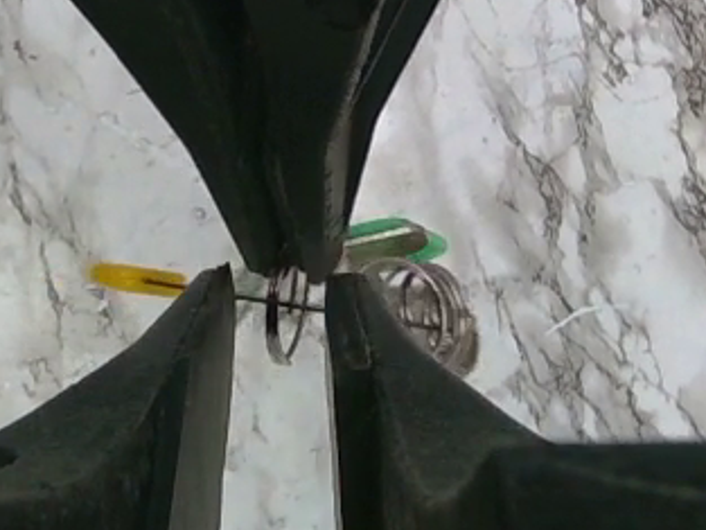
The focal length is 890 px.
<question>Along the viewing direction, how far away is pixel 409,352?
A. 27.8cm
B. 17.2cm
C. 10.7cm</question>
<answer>C. 10.7cm</answer>
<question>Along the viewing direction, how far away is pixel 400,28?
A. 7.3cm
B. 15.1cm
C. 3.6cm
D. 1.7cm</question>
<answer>B. 15.1cm</answer>
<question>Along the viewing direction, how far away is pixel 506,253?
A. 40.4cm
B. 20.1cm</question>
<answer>A. 40.4cm</answer>
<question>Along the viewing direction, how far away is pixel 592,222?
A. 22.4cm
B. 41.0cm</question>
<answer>B. 41.0cm</answer>
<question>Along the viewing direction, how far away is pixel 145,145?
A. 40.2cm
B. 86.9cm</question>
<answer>A. 40.2cm</answer>
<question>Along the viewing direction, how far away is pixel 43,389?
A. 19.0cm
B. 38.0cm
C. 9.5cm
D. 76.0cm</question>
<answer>B. 38.0cm</answer>
